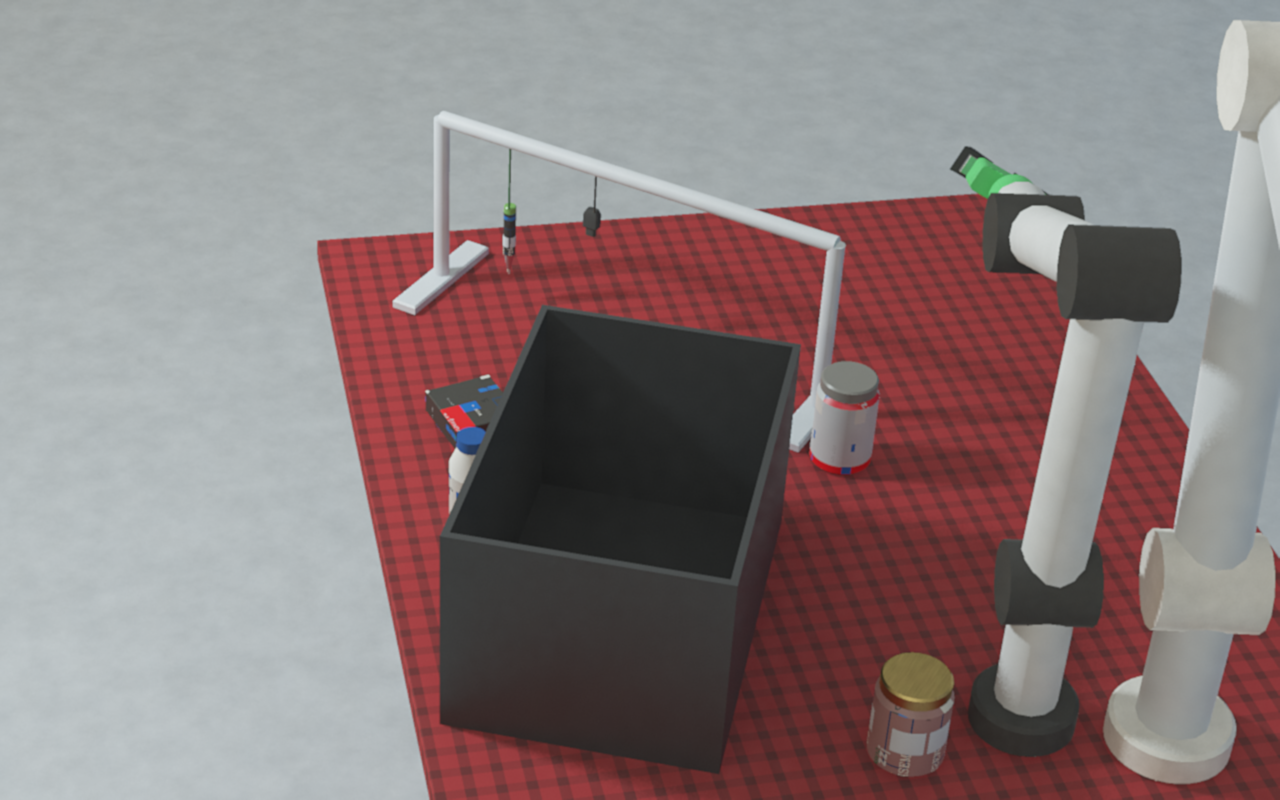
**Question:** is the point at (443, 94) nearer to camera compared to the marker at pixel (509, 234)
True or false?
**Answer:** false

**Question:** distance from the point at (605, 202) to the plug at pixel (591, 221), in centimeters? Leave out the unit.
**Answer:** 207

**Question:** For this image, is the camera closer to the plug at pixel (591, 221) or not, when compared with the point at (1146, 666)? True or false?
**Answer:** false

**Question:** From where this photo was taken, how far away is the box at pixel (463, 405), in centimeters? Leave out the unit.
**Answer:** 248

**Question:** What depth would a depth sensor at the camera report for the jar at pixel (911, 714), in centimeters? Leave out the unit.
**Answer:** 204

